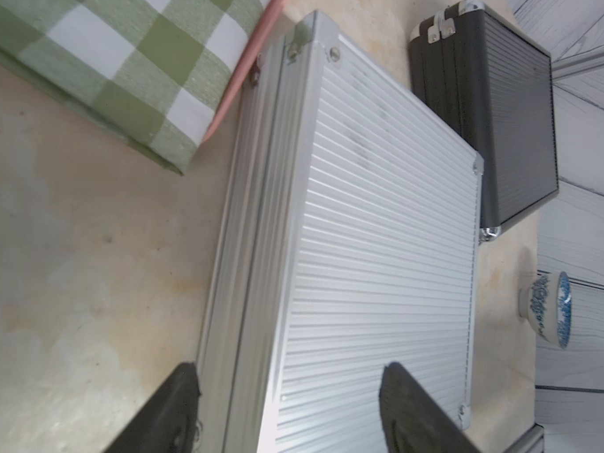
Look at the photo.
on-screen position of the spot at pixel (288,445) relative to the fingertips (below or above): Below.
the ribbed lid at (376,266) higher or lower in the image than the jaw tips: Higher.
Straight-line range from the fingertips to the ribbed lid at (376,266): 3 in.
